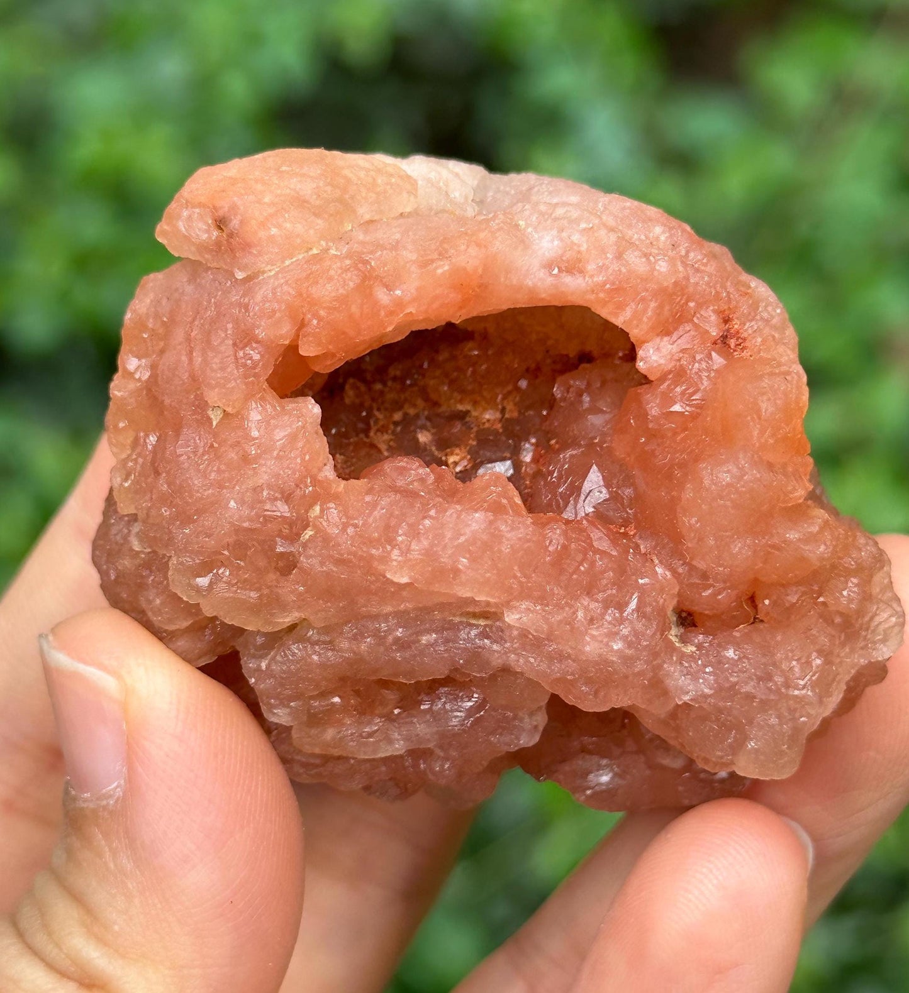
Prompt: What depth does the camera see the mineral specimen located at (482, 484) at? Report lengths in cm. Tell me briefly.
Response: The camera sees the mineral specimen located at (482, 484) at a depth of 13.4 cm.

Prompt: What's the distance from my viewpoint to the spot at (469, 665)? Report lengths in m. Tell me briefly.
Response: Measured from the camera, the spot at (469, 665) is 0.135 m away.

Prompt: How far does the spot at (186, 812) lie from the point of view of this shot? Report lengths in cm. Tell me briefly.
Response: The spot at (186, 812) has a depth from the camera of 13.0 cm.

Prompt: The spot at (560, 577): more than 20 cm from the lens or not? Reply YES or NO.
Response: NO

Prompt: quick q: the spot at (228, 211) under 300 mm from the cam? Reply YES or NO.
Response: YES

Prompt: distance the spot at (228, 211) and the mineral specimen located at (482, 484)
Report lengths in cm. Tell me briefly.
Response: From the spot at (228, 211) to the mineral specimen located at (482, 484) it is 3.0 cm.

